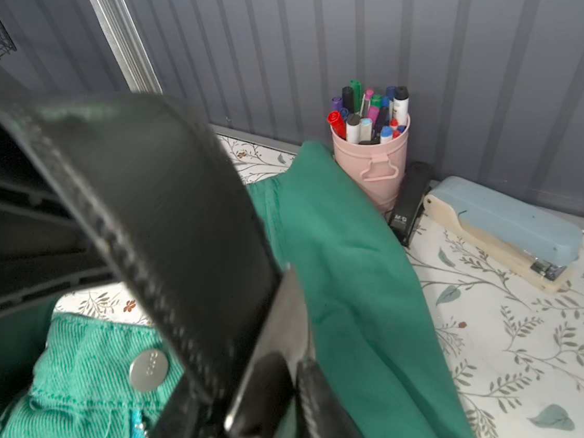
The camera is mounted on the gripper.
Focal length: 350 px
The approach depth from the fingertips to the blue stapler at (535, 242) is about 22.1 cm.
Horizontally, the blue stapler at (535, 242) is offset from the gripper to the right.
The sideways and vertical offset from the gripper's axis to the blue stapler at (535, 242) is 27.4 cm to the right and 11.8 cm down.
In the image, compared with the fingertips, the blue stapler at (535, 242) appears higher.
